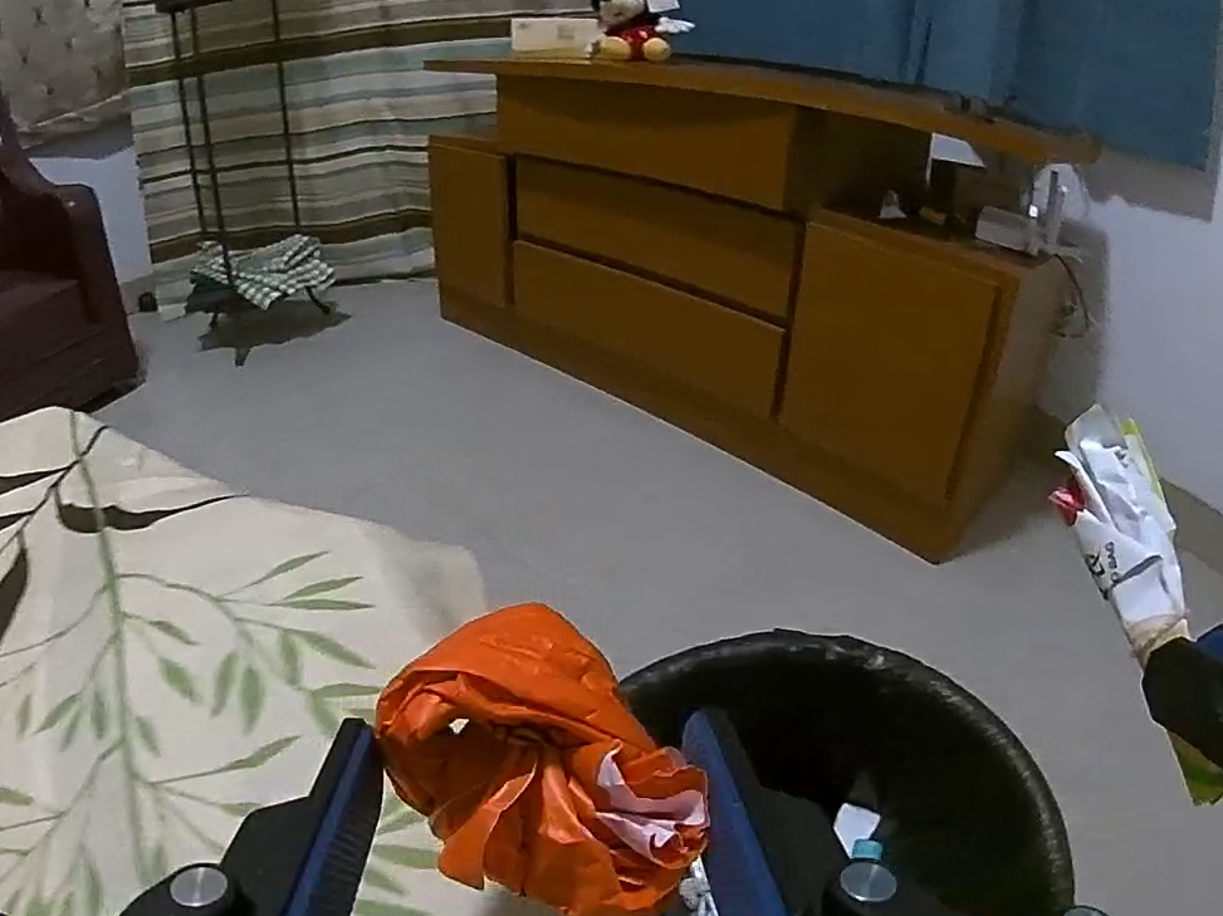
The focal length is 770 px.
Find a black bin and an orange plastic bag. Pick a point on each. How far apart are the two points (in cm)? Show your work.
Black bin: pixel (836, 719), depth: about 36.8 cm
Orange plastic bag: pixel (551, 792), depth: about 10.4 cm
Offset across the image: about 16.3 cm
Depth offset = 36.8 - 10.4 = 26.4 cm
Distance = sqrt(offset across the image^2 + depth offset^2) = sqrt(16.3^2 + 26.4^2) = 31.0 cm
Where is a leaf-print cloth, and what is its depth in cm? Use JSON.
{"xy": [19, 674], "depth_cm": 22.0}
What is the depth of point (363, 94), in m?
1.812
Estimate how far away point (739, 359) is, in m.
1.265
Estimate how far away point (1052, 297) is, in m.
0.997
